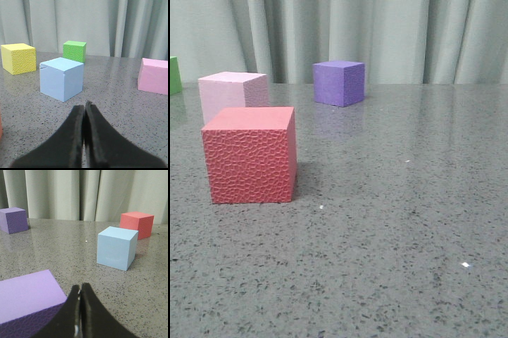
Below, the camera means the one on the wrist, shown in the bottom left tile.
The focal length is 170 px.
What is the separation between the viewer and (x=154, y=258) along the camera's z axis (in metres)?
0.364

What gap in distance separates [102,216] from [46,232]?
0.732 feet

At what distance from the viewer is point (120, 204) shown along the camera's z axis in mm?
617

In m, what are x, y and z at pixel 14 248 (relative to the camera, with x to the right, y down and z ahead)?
(-0.160, -0.012, 0.395)

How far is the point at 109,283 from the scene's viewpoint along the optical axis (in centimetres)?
28.2

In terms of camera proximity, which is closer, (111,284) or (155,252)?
(111,284)

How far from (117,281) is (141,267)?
0.227 ft

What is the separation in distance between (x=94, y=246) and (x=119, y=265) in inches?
4.53

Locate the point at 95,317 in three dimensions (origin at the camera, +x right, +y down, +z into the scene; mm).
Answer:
(5, 28, 76)

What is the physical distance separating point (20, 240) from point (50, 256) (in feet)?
0.421

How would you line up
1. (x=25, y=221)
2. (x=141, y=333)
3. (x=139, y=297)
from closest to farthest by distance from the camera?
(x=141, y=333), (x=139, y=297), (x=25, y=221)

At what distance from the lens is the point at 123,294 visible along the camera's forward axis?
0.257 m

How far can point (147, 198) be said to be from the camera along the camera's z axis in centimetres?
59.2

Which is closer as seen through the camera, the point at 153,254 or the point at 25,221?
the point at 153,254

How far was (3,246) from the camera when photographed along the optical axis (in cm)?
40.8

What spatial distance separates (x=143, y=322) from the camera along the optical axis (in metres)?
0.211

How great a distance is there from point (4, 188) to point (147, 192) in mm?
528

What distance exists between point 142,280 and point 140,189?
1.348ft

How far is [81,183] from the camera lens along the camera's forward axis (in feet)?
1.989

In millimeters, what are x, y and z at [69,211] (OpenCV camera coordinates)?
(-53, -157, 627)

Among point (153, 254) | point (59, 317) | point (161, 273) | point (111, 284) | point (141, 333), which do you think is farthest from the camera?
point (153, 254)

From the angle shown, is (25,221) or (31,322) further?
(25,221)

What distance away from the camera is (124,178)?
1.898 feet
